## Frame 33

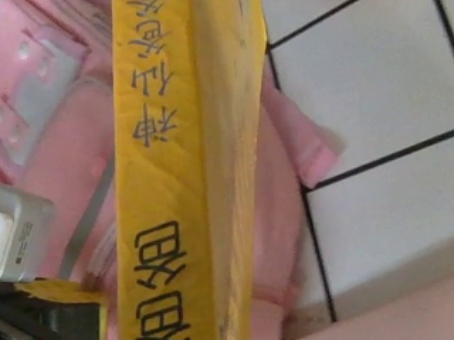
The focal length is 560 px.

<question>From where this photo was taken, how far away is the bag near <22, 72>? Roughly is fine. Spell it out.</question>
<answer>forty-five centimetres</answer>
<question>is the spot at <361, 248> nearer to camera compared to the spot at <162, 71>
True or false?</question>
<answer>false</answer>
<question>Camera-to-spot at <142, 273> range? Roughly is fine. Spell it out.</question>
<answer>six centimetres</answer>
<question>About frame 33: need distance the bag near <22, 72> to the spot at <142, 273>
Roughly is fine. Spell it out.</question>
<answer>forty-two centimetres</answer>
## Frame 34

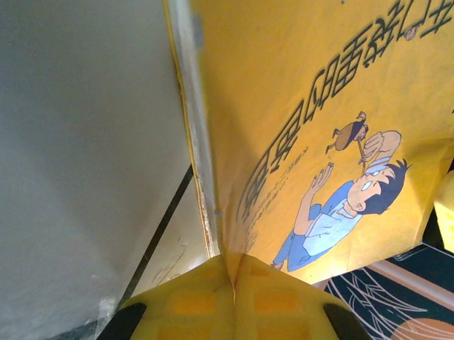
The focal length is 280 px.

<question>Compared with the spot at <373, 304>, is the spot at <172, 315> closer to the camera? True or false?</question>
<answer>true</answer>
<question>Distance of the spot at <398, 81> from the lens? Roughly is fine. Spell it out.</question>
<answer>twelve centimetres</answer>
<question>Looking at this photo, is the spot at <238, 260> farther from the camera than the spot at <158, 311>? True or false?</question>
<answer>true</answer>
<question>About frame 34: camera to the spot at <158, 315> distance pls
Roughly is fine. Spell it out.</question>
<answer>six centimetres</answer>
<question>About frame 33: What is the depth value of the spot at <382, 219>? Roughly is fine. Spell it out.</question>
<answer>thirty-one centimetres</answer>
